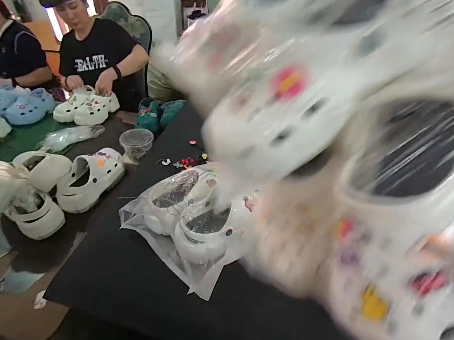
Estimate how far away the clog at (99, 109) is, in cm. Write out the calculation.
Endpoints: (77, 125), (113, 93)
Real size ≈ 24.9 cm
Size in the image = √((113 − 77)² + (125 − 93)²) = 48 px
Focal length ≈ 230 px
Distance = focal length × real size ÷ size in the image = 230 × 24.9 ÷ 48 = 119.3 cm
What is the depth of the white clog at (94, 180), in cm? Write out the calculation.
Endpoints: (59, 207), (117, 152)
Real size ≈ 26.8 cm
Size in the image = √((117 − 59)² + (207 − 152)²) = 80 px
Distance = focal length × real size ÷ size in the image = 230 × 26.8 ÷ 80 = 77.0 cm
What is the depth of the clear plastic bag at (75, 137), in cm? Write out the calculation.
Endpoints: (39, 150), (101, 125)
Real size ≈ 30.8 cm
Size in the image = √((101 − 39)² + (150 − 125)²) = 67 px
Distance = focal length × real size ÷ size in the image = 230 × 30.8 ÷ 67 = 105.7 cm
